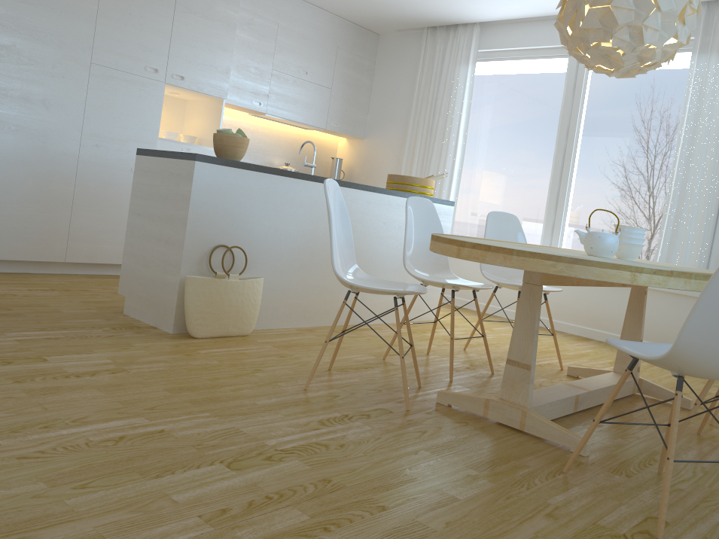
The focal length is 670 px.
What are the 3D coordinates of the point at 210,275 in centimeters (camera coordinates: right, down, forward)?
(-81, 3, 362)

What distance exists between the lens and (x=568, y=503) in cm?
203

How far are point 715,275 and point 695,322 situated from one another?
143 millimetres

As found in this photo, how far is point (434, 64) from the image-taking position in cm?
656

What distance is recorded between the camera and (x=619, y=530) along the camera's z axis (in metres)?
1.90

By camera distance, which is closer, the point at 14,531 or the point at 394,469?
the point at 14,531

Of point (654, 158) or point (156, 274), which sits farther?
point (654, 158)

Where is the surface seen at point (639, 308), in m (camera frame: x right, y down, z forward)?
(1.52, 0.21, 3.61)

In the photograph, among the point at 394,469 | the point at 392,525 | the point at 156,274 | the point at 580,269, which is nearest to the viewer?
the point at 392,525

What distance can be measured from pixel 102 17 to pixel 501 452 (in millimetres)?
4130

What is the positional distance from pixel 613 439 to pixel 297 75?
4.76m

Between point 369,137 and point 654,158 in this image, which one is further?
point 369,137

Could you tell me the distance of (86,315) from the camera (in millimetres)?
3657

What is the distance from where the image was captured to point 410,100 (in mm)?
6836

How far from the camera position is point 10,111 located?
4397mm

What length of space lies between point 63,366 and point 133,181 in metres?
1.47

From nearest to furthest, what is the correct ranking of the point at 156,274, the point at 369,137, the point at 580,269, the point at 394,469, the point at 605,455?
the point at 394,469, the point at 580,269, the point at 605,455, the point at 156,274, the point at 369,137

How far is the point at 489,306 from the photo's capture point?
242 inches

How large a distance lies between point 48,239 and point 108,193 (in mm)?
542

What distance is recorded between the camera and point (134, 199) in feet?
12.5

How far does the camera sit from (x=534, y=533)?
180 centimetres

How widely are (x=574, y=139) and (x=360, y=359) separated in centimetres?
327

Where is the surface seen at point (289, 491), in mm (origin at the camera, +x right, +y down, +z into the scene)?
(-190, 600, 1848)
